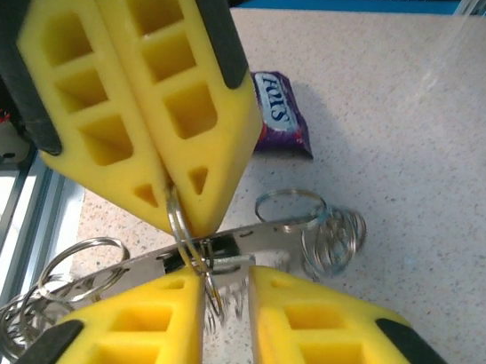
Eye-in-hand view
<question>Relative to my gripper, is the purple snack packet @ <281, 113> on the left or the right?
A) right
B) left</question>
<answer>A</answer>
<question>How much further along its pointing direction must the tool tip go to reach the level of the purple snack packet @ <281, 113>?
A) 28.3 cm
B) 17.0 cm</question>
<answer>A</answer>
